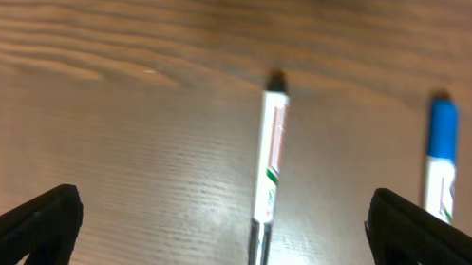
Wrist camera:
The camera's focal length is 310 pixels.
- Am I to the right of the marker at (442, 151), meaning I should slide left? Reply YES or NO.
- NO
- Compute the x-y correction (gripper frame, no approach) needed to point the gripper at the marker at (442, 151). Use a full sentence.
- It's 14.6 cm to the right and 5.0 cm down in the gripper's frame.
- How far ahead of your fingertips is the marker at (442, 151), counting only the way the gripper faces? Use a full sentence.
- The gripper's remaining advance to be level with the marker at (442, 151) is 9.3 cm.
